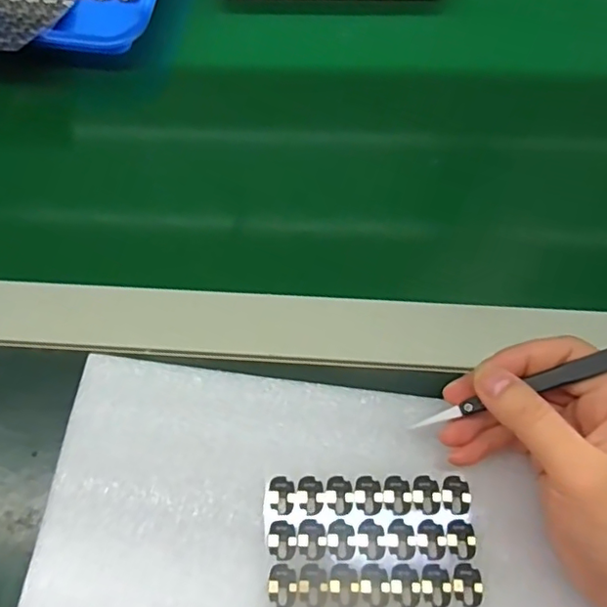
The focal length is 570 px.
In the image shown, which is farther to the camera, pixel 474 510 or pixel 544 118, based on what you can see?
pixel 544 118

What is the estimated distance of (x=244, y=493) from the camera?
0.292 m

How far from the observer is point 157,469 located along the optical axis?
11.61 inches

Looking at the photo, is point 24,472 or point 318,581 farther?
point 24,472

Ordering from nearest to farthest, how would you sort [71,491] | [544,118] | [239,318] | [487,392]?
1. [487,392]
2. [71,491]
3. [239,318]
4. [544,118]

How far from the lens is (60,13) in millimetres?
438

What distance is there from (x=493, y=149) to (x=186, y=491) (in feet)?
3.472

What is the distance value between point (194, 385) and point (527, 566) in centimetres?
19.2

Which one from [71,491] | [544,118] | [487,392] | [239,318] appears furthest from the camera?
[544,118]

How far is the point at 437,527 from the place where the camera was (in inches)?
11.31

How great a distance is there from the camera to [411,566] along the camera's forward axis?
11.02 inches

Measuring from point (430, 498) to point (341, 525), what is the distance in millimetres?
48

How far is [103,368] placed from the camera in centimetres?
31.5

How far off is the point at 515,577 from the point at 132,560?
0.187 m

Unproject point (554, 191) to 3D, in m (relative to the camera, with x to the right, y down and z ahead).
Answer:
(0.496, -0.223, 1.164)

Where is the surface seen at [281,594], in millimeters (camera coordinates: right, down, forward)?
(-11, 142, 274)

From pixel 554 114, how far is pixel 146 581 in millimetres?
1113

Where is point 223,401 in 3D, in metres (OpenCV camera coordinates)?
(-0.045, 0.055, 0.313)

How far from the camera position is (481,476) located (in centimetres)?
29.6

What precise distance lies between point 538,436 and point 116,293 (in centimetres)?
24.7

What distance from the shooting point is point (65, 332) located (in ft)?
1.127

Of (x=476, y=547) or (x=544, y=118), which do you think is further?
(x=544, y=118)

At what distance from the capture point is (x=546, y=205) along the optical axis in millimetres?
1179
